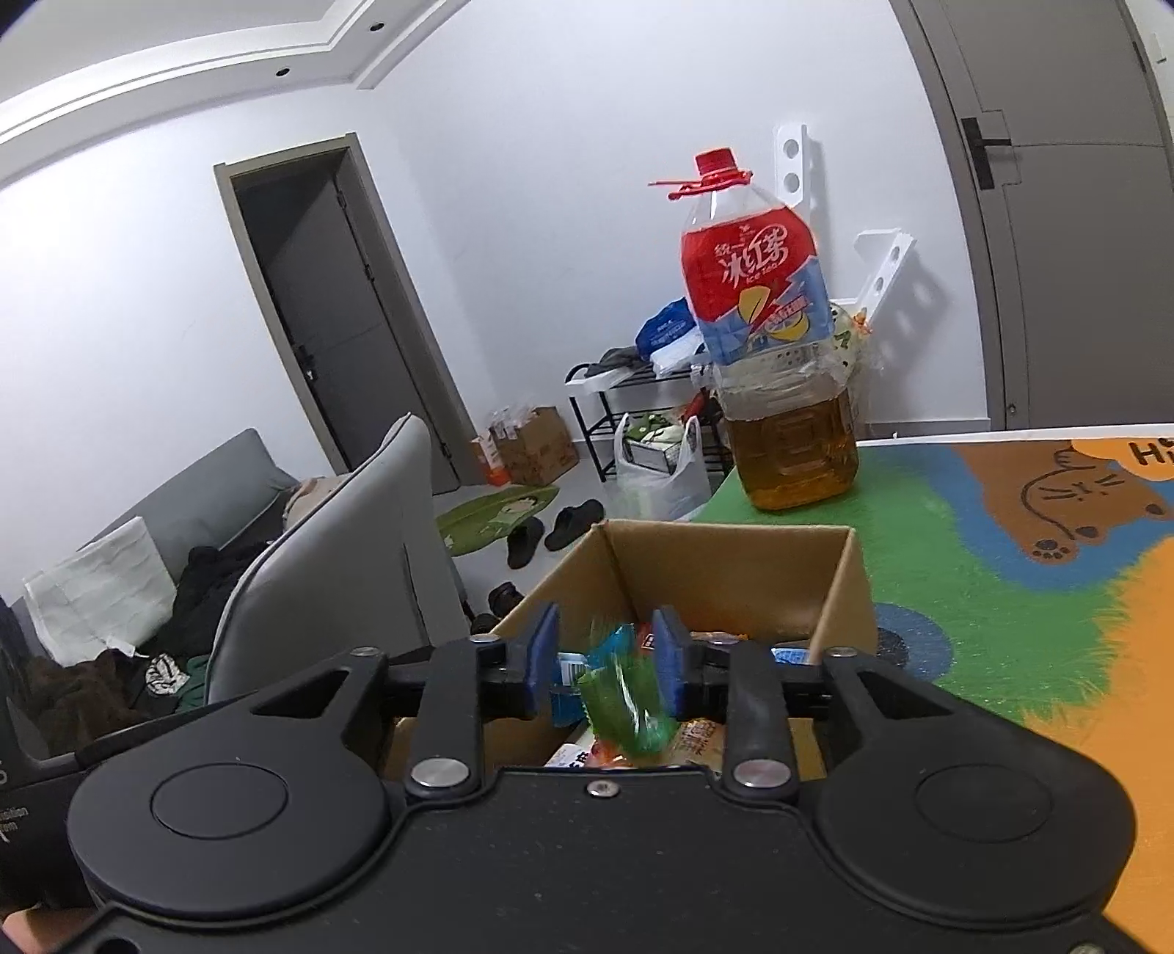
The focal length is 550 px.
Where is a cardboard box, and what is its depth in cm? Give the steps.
Position in the image: (540, 452)
Endpoints: (505, 464), (568, 433)
Span in pixels = √((568 - 505)² + (464 - 433)²) = 70 px
Actual span ≈ 34.5 cm
Depth = focal length × actual span / span in pixels = 550 × 34.5 / 70 = 271.1 cm
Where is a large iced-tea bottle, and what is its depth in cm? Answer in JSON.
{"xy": [756, 286], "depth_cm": 36.5}
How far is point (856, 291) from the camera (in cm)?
158.8
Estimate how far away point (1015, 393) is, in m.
1.432
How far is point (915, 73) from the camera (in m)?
1.092
